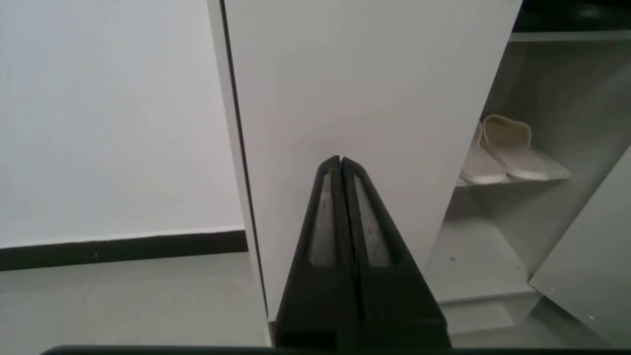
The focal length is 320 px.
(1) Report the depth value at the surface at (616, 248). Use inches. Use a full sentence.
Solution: The estimated depth of the surface at (616, 248) from the camera is 16.8 in.
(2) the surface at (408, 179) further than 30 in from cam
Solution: No
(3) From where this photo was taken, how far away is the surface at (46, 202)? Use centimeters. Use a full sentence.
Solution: From the viewpoint of this photo, the surface at (46, 202) is 62.7 cm away.
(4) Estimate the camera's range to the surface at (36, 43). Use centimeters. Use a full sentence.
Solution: The surface at (36, 43) appears at a camera distance of 46.3 cm.
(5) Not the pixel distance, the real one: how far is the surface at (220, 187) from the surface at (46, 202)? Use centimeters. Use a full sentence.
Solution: Taking depth into account, the surface at (220, 187) and the surface at (46, 202) are 33.6 cm apart.
